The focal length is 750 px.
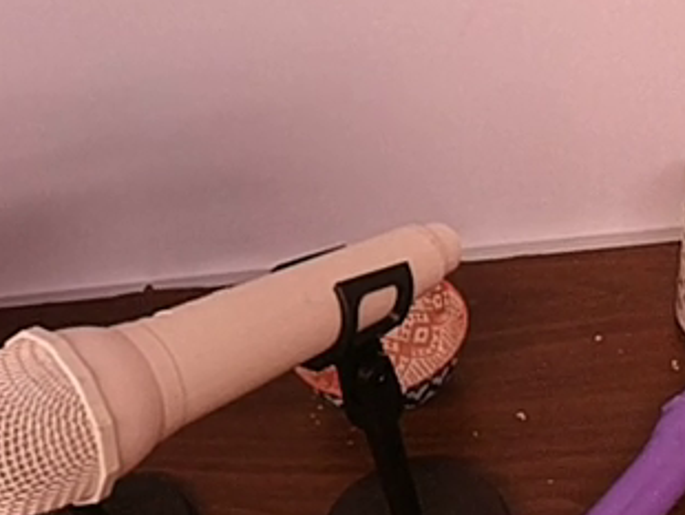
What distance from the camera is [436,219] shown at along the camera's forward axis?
622mm

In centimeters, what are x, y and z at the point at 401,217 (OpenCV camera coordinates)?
(4.9, -3.3, 62.6)

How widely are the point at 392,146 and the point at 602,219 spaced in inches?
7.36

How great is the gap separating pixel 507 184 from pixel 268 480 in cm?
29.8

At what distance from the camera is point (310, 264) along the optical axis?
27.0 cm

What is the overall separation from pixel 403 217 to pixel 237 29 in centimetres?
20.7

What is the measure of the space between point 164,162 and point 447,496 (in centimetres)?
36.2

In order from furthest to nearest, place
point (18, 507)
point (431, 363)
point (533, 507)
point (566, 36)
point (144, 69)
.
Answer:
point (144, 69), point (566, 36), point (431, 363), point (533, 507), point (18, 507)

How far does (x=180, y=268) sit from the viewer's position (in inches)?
26.92

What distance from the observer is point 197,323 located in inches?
8.53

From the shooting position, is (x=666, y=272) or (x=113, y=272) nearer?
(x=666, y=272)

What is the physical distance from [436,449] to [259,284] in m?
0.257

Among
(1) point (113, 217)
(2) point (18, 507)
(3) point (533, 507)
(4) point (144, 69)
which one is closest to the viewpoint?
(2) point (18, 507)

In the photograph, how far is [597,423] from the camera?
449 millimetres

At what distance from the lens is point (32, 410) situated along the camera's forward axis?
6.57 inches

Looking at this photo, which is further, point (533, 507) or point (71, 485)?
point (533, 507)

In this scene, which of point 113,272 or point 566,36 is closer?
point 566,36

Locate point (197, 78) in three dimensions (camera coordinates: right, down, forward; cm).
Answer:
(-11.1, -13.9, 56.2)

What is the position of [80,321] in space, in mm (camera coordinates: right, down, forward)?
(-235, 57, 645)

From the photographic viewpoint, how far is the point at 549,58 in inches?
20.63

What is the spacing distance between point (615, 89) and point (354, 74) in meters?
0.197

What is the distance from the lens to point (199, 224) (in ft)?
2.133

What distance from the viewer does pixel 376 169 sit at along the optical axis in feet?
1.960
